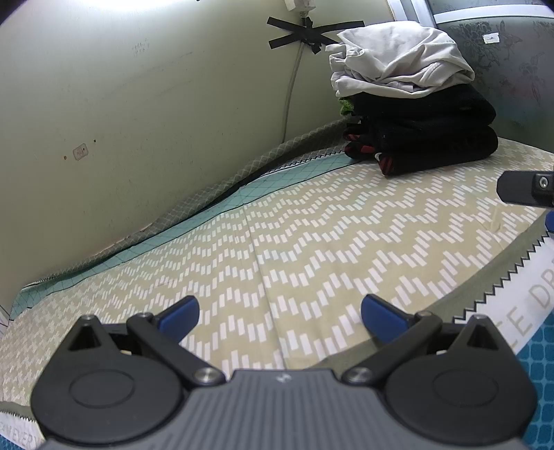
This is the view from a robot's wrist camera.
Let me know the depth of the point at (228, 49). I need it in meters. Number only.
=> 0.380
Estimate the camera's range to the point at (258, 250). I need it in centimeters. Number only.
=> 25.5
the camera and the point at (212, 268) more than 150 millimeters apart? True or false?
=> True.
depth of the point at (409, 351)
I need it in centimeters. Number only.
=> 6.8
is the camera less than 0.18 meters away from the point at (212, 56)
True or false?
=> False.
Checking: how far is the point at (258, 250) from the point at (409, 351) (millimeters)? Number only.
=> 199
